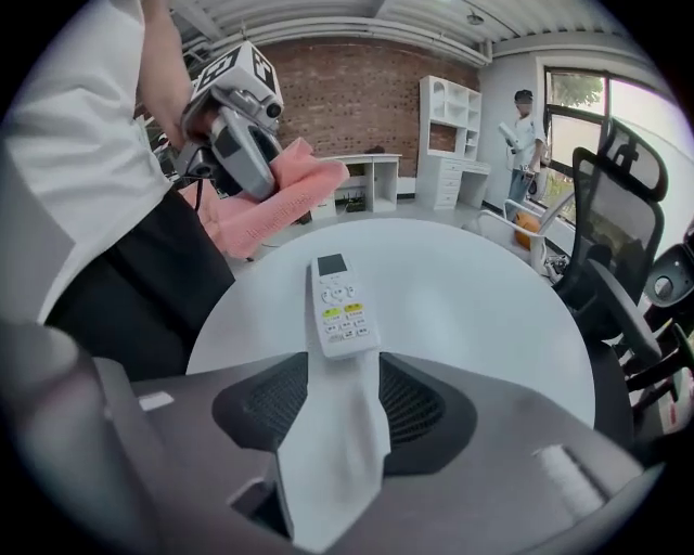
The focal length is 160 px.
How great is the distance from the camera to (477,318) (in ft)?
0.483

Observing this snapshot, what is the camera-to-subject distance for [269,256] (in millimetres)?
270

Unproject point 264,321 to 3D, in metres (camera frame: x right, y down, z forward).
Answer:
(-0.095, 0.055, 0.171)

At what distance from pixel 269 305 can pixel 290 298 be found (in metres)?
0.027

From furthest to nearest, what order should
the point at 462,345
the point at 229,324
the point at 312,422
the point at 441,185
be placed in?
the point at 441,185
the point at 229,324
the point at 462,345
the point at 312,422

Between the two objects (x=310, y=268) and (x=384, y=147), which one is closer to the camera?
(x=310, y=268)

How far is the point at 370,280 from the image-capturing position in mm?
207

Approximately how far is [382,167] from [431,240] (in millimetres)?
2370

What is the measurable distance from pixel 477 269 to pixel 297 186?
25.4 centimetres

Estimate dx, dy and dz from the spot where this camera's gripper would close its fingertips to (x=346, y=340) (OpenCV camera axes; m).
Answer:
(0.007, 0.002, 0.021)

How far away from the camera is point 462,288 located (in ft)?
0.591

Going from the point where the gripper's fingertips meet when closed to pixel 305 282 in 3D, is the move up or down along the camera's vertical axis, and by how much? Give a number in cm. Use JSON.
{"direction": "up", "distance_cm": 4.1}

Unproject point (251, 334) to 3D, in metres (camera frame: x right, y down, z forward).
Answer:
(-0.106, 0.068, 0.159)

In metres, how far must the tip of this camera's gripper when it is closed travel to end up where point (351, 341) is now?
0.023

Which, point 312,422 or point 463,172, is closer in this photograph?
point 312,422

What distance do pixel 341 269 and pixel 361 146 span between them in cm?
270.0

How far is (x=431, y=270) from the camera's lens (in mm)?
210

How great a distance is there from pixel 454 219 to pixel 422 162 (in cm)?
112.2

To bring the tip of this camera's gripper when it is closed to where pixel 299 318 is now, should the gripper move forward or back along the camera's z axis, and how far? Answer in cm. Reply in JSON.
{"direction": "forward", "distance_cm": 6.5}

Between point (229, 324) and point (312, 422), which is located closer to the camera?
point (312, 422)

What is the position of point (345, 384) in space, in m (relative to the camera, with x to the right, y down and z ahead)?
(-0.001, 0.091, 0.119)

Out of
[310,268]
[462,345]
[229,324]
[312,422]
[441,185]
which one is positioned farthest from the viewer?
[441,185]

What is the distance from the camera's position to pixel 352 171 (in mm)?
2199

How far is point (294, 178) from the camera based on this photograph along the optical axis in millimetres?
119

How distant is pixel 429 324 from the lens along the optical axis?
0.152m

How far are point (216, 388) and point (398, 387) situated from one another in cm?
9.4

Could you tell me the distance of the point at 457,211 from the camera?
7.244ft
